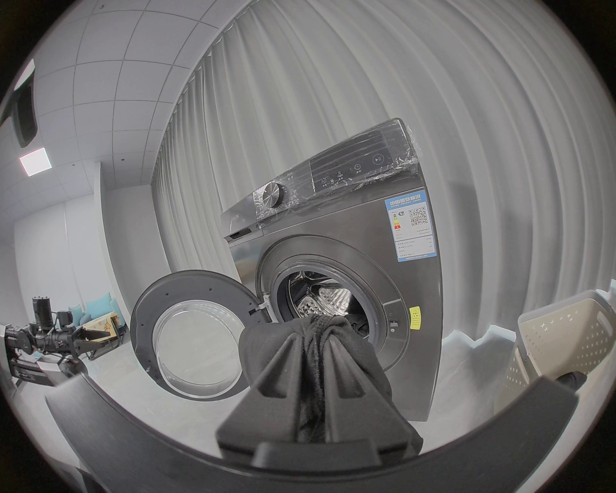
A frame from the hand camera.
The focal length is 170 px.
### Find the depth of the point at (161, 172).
226.6 centimeters.

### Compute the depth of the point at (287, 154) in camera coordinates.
85.8 centimeters.

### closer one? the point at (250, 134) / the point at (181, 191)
The point at (250, 134).

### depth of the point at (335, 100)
61.0 centimeters.

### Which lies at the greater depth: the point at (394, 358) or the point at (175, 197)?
The point at (175, 197).

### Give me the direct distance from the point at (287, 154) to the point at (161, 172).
305.9 centimeters.

